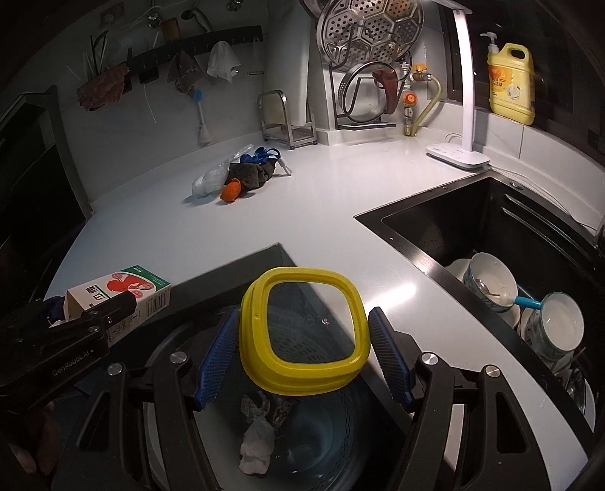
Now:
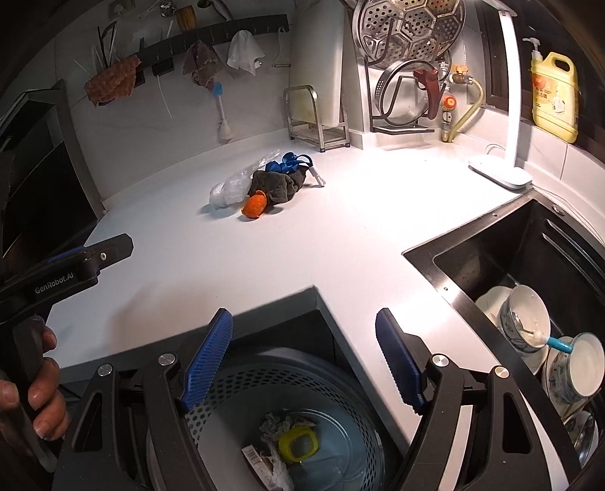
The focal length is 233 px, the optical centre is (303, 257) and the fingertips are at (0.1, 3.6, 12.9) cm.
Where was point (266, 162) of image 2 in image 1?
[240, 154]
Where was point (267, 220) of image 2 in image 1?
[242, 202]
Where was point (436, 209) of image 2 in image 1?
[390, 186]
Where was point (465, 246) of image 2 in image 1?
[422, 217]
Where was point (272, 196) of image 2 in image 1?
[245, 183]
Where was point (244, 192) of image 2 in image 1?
[222, 180]
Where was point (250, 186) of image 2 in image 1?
[227, 176]
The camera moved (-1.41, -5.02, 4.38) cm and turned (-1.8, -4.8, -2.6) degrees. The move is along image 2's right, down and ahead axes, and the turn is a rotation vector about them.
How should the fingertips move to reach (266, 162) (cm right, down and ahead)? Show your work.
Same point in image 1: (240, 154)
Lens distortion: too large to triangulate
Estimated depth ≈ 30.0 cm
Right of the camera ≈ -5.2 cm
Down from the camera ≈ -13.2 cm
Offset = (right, down, depth) - fingertips = (-5.2, -13.2, 30.0) - (0.1, 3.6, 12.9) = (-5.3, -16.8, 17.1) cm
Between the fingers? no
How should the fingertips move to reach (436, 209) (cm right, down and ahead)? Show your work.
Same point in image 1: (390, 186)
Lens distortion: significant, but it mostly cancels in the depth
Corrected for the turn = (390, 186) rotated by (1.8, 4.8, 2.6) degrees = (418, 180)
Parallax in y = 180 - 209 = -29 px
Pixels from centre = 180 - 257 = -77 px
Depth = (focal length × move down - pixels from centre × move ahead) / parallax = (233 × (-5.02) - (-77) × 4.38) / (-29) = (-1169.66 - (-337.26)) / (-29) = -832.4 / (-29) = 28.7 cm
Right of the camera ≈ 18.9 cm
Down from the camera ≈ -6.9 cm
Offset = (right, down, depth) - fingertips = (18.9, -6.9, 28.7) - (0.1, 3.6, 12.9) = (18.8, -10.5, 15.8) cm
Between the fingers? no
